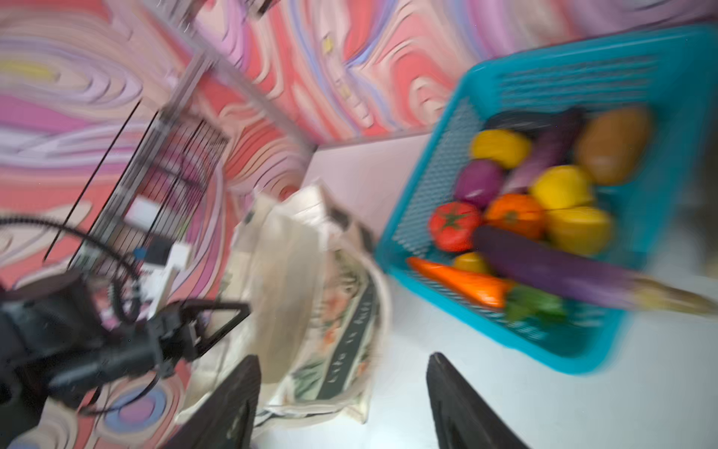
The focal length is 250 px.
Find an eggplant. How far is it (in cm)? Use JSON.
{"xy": [589, 281], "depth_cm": 21.0}
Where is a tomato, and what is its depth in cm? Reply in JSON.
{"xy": [454, 220], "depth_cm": 37.2}
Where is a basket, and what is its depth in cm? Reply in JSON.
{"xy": [614, 73], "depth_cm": 31.1}
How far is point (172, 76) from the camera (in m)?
0.601
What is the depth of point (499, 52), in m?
0.402
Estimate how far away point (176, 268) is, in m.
0.317
